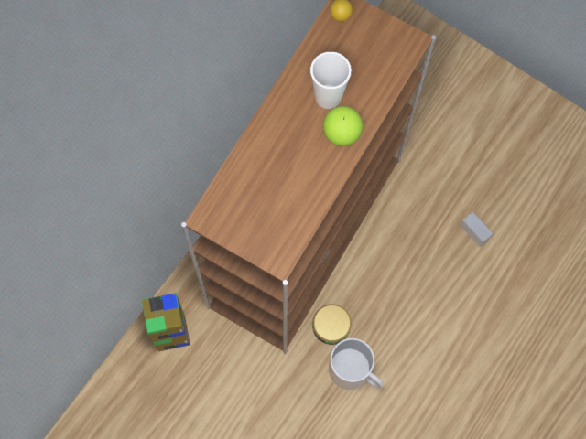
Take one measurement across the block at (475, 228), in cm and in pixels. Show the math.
True size ≈ 6.9 cm
Edge pixels: (466, 218), (487, 241)
Size in pixels = √((487 − 466)² + (241 − 218)²) = 31 px
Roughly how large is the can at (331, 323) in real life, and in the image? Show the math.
True size ≈ 8.6 cm
Edge pixels: (331, 305), (331, 344)
Size in pixels = 344 − 305 = 39 px
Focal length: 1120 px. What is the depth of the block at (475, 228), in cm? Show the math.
Depth = focal length × true size / size in pixels = 1120 × 6.9 / 31 = 249.3 cm
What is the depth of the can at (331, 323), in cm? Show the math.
Depth = focal length × true size / size in pixels = 1120 × 8.6 / 39 = 247.0 cm
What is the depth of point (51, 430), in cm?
239.2
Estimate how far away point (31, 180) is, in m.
3.372
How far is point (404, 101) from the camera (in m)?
2.101
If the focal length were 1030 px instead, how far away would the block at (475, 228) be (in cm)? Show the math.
Depth = focal length × true size / size in pixels = 1030 × 6.9 / 31 = 229.3 cm
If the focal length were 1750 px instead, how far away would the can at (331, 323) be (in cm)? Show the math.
Depth = focal length × true size / size in pixels = 1750 × 8.6 / 39 = 385.9 cm
